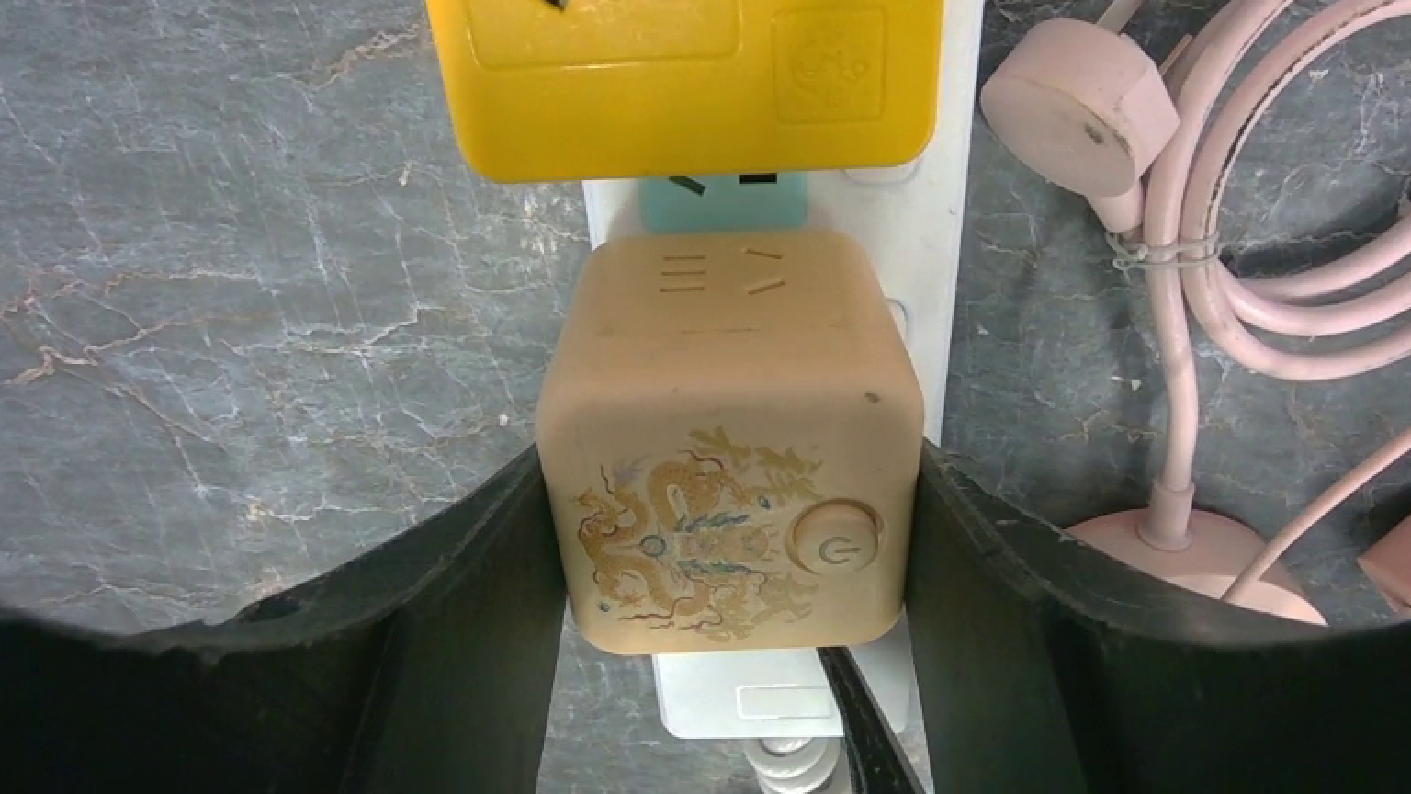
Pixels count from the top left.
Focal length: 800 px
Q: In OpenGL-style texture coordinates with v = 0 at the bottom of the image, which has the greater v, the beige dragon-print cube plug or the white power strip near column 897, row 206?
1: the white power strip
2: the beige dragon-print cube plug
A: 1
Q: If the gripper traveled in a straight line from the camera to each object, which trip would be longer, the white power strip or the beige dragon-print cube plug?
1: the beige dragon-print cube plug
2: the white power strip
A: 2
